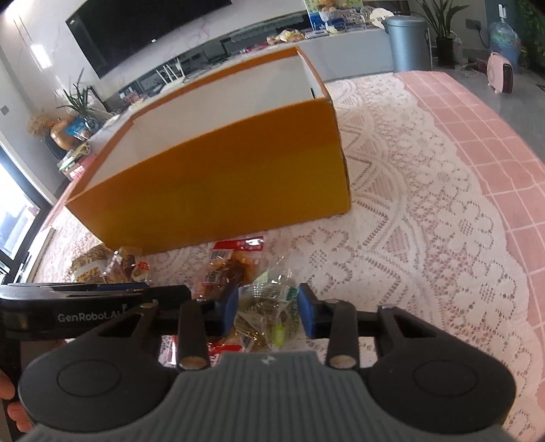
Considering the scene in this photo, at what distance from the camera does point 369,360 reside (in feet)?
0.483

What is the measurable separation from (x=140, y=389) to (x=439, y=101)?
45.7cm

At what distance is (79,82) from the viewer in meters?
1.512

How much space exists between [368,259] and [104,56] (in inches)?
87.04

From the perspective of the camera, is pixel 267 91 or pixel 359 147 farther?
pixel 267 91

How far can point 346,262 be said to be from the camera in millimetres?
202

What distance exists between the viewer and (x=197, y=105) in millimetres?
346

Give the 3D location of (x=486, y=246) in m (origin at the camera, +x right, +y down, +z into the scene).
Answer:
(0.185, 0.015, 0.158)

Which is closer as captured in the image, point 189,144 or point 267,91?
point 189,144

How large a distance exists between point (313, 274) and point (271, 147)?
10.6cm

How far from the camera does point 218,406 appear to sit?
44 mm

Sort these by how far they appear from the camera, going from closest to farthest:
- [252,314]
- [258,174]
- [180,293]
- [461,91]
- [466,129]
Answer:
[252,314] < [180,293] < [258,174] < [466,129] < [461,91]

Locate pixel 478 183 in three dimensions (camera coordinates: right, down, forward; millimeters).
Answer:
(214, -46, 193)

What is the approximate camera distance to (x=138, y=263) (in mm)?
250

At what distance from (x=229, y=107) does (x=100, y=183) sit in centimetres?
22.8

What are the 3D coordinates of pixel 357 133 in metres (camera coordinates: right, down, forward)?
(0.115, -0.123, 0.302)

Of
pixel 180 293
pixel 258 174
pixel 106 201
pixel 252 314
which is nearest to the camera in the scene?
pixel 252 314

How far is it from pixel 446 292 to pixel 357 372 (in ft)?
0.497

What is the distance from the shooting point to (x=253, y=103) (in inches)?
13.61

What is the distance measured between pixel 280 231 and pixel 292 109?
12.2 centimetres

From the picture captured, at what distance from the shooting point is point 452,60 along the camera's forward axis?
1.097m

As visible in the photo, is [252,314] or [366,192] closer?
[252,314]

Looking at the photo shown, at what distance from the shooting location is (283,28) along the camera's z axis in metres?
1.373
